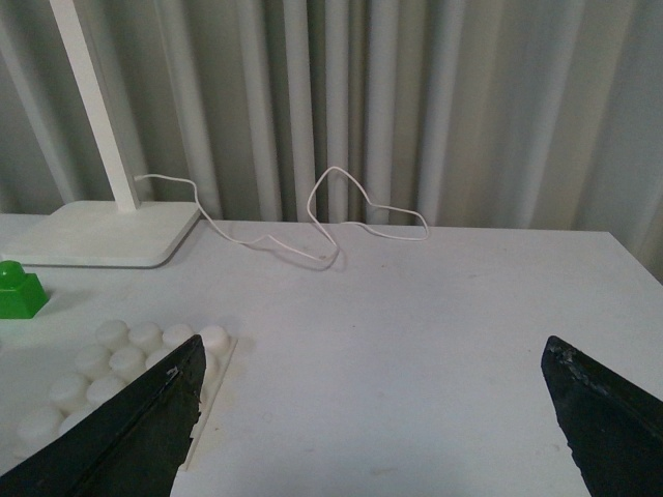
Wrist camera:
How far apart are the spot at pixel column 554, row 353 and the spot at pixel column 162, row 335 in real space, point to point? A rough figure will do.
Somewhere around 14 in.
How far apart are the spot at pixel column 468, row 399 and the spot at pixel column 31, row 145 in real space, point to point? A rough figure will do.
Somewhere around 28 in.
How far apart are the spot at pixel column 542, row 173 and the spot at pixel column 38, row 447 in real space, point to point? A rough figure will do.
Somewhere around 24 in.
